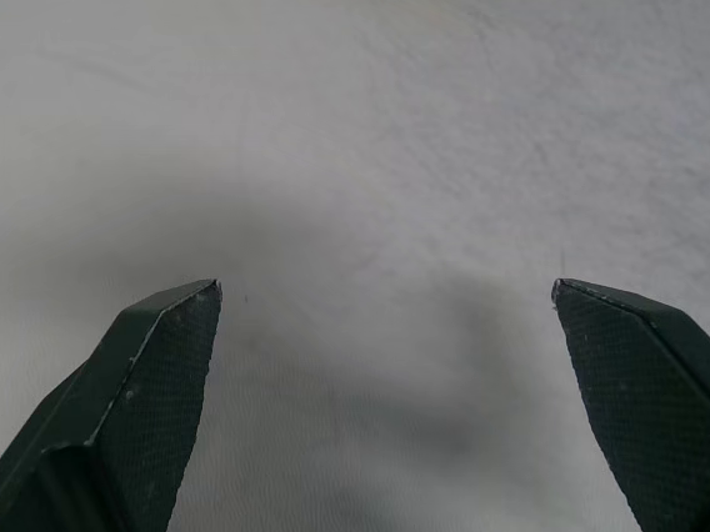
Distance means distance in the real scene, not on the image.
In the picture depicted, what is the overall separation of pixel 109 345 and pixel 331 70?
0.438 ft

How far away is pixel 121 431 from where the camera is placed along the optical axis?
0.06m

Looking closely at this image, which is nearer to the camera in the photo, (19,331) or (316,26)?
(19,331)

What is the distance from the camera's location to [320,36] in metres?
0.18

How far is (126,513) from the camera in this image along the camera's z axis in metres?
0.06

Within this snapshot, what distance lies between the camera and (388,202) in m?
0.14

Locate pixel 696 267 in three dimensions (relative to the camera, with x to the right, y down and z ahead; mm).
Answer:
(94, 0, 136)

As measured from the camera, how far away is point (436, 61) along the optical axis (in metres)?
0.17

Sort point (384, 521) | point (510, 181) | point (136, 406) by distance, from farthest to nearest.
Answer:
point (510, 181), point (384, 521), point (136, 406)

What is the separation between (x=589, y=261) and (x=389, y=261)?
0.06 m

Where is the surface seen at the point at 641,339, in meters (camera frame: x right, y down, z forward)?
(0.043, 0.011, 0.074)

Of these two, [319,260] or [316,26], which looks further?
[316,26]

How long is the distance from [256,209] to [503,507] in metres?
0.10

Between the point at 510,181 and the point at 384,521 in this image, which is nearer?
the point at 384,521

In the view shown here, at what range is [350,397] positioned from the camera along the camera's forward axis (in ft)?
0.38

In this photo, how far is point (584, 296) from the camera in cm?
9.3

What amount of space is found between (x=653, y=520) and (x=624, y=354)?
0.078ft

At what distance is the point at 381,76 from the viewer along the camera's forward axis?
17.0cm

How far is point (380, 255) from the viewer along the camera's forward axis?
0.442ft

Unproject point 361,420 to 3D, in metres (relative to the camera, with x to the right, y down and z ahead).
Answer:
(0.002, 0.035, 0.112)

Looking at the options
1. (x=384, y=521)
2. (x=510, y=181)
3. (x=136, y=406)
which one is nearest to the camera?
(x=136, y=406)

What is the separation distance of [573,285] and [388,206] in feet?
0.20

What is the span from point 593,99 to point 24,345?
18.4 cm
